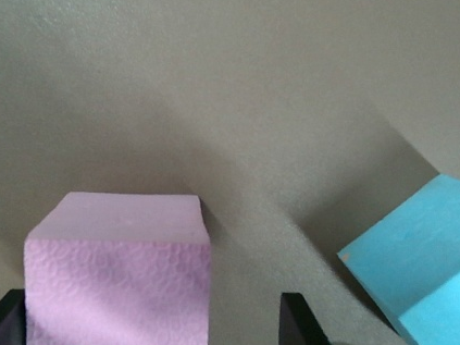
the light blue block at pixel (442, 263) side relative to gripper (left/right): Right
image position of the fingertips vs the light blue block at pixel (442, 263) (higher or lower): Lower
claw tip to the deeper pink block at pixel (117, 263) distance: 4.6 cm
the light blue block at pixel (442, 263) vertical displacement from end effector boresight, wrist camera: 2.4 cm up
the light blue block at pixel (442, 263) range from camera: 15.1 cm
